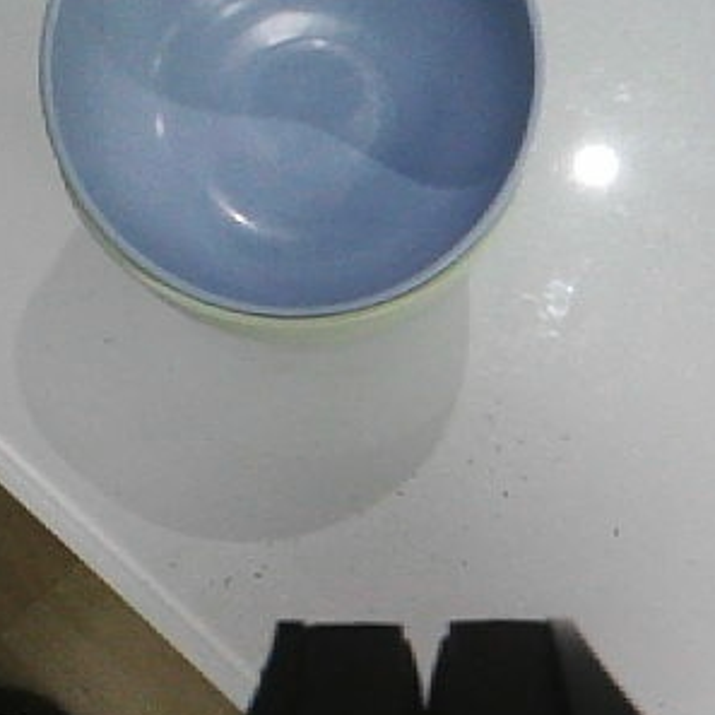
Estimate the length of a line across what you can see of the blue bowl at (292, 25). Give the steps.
Physical size ~ 13.2 cm
Edges: (42, 80), (535, 80)
Size in the image = 535 - 42 = 493 px
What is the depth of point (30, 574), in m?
1.060
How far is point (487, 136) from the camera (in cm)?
34.2
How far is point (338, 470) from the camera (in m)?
0.359
